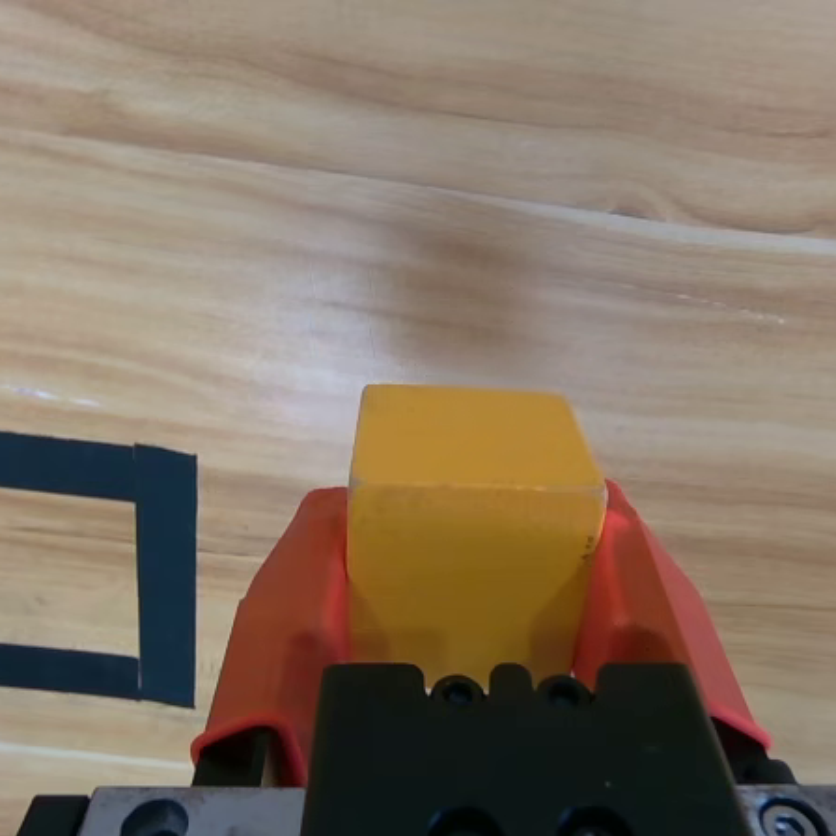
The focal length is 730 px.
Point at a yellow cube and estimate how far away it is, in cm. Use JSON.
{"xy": [474, 484], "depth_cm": 11.4}
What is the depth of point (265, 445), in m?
0.23
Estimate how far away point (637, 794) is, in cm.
6.9
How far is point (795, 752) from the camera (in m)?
0.27
